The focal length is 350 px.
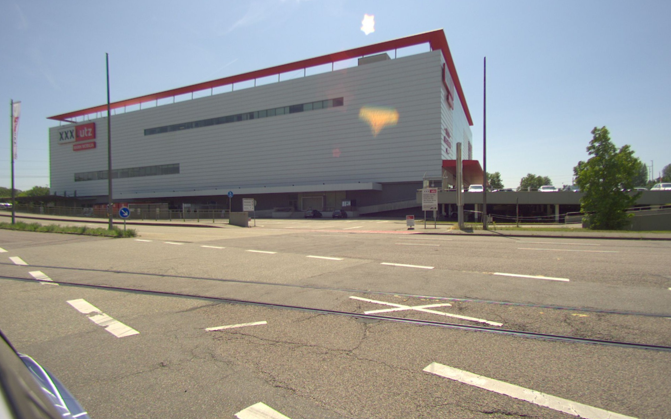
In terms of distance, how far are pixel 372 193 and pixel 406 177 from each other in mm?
7058

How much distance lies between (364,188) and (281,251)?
47.7 meters

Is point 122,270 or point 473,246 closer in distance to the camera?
point 122,270

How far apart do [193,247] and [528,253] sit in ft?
39.5

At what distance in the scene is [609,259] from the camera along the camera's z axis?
29.7 ft

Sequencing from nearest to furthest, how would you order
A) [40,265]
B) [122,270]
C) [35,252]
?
[122,270] < [40,265] < [35,252]

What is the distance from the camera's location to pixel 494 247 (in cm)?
1275

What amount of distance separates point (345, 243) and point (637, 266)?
29.6ft

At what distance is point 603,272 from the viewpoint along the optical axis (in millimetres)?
7385

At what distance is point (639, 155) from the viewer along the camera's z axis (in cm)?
2252

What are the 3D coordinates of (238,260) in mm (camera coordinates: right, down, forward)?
(-2871, 1458, 10316)

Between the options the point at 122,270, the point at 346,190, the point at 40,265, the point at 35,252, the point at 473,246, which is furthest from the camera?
the point at 346,190

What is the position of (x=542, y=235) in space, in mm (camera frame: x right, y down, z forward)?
(10996, 1327, 18793)

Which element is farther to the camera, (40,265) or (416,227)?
(416,227)

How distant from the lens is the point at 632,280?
6.74 meters

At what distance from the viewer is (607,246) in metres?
12.5

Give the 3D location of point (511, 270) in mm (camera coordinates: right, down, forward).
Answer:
(3975, 1332, 7970)

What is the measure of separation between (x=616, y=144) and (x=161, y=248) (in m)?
27.5

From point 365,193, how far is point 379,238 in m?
48.1

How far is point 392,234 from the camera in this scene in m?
20.7

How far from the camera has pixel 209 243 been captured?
1547cm

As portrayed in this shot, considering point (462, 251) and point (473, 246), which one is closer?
point (462, 251)

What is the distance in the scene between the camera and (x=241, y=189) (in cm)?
7039
